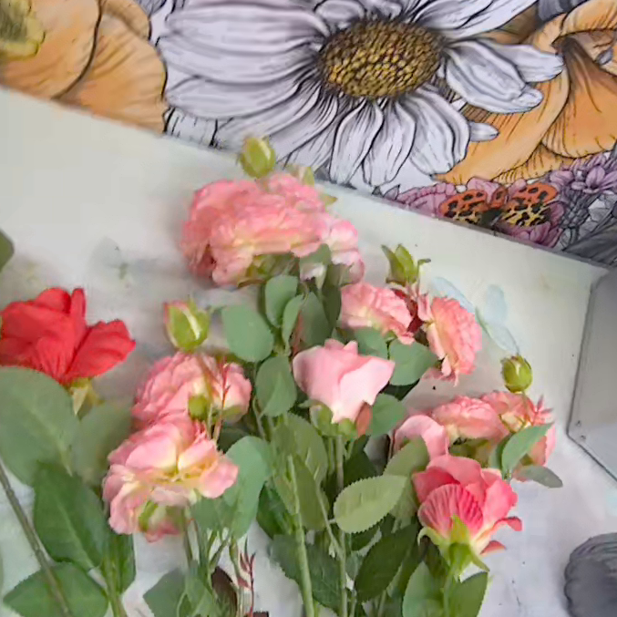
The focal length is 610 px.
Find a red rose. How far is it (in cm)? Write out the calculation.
Pixel: (48, 338)
Edge pixels: (54, 377), (79, 288)
Span in the image = √((79 - 54)² + (377 - 288)²) = 92 px
True span ≈ 5.3 cm
Depth = focal length × true span / span in the image = 610 × 5.3 / 92 = 35.1 cm
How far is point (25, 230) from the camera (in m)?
0.416
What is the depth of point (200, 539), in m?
0.360
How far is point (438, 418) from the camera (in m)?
0.507
